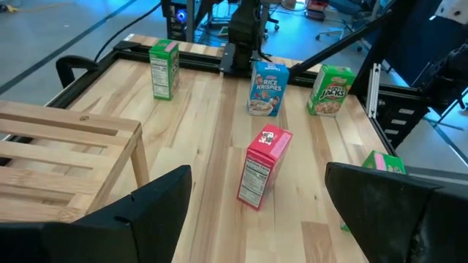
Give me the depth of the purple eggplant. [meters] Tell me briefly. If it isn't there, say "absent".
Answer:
absent
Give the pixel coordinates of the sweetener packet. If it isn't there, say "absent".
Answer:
absent
